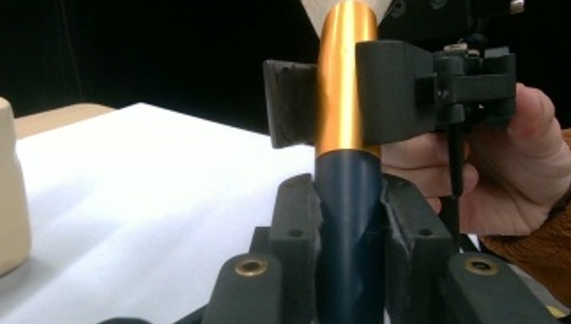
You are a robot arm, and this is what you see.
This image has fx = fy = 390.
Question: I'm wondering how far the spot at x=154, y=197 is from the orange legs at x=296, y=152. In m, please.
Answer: I can't find the orange legs in this picture.

Question: Find a dark blue handle and give the pixel.
Answer: x=349, y=262

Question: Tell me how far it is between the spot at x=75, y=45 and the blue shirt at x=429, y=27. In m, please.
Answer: This image doesn't seem to have a blue shirt in it.

Question: Give a pixel on a gold ferrule, and its distance along the optical axis in m.
Answer: x=343, y=77, 0.090m

